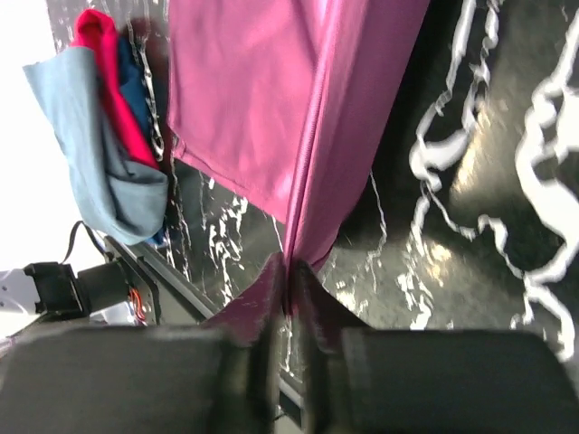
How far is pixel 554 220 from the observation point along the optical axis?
11.6 cm

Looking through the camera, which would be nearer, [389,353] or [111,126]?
[389,353]

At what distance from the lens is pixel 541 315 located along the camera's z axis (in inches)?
4.94

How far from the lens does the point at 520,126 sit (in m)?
0.116

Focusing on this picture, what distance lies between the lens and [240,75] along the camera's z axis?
0.222 meters

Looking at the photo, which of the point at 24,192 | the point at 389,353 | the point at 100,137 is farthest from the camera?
the point at 24,192

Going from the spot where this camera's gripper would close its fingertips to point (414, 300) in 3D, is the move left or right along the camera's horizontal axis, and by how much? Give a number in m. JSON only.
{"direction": "right", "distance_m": 0.058}

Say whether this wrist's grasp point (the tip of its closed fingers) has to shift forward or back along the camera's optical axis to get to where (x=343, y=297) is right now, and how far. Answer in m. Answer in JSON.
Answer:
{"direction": "back", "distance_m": 0.050}

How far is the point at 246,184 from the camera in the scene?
0.246 meters

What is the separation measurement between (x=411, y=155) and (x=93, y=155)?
0.290 metres

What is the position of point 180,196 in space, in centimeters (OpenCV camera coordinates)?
(-10.7, -2.3, 33.6)

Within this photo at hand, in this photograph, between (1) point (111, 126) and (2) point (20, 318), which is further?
(2) point (20, 318)

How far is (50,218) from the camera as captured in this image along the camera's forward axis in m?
0.710

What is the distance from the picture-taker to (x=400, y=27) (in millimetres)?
122

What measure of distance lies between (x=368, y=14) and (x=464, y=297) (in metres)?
0.113

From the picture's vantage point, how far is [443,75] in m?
0.131

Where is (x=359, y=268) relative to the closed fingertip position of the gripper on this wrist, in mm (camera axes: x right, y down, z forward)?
(37, 6, 37)

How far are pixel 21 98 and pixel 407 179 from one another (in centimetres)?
71.9

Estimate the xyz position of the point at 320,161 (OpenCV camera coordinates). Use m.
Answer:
(0.010, -0.021, 0.123)

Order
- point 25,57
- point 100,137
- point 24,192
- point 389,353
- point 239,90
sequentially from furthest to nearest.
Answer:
point 24,192
point 25,57
point 100,137
point 239,90
point 389,353

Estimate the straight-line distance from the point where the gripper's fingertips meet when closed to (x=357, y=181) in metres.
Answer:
0.047

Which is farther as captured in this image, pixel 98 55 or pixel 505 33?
pixel 98 55

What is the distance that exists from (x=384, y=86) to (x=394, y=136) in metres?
0.027

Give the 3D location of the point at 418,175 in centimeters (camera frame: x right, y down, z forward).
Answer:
(5.3, -1.9, 14.8)

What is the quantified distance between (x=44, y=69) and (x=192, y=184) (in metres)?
0.259

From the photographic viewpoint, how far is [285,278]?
0.129 metres

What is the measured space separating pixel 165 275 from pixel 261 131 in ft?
0.902
